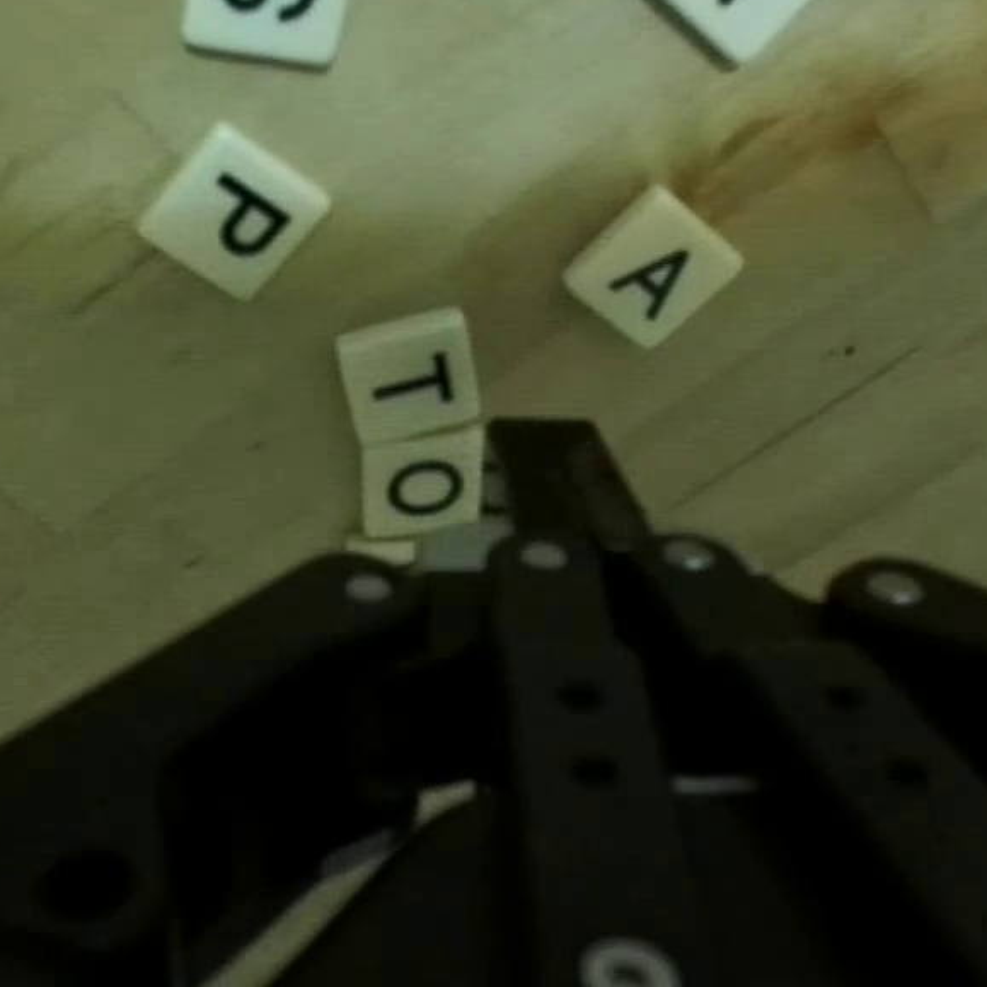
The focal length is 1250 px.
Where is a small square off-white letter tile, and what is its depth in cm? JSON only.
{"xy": [652, 268], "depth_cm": 17.5}
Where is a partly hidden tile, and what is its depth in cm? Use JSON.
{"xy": [409, 379], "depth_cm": 18.4}
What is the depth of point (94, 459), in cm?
18.6
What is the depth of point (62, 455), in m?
0.185
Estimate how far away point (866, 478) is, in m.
0.209
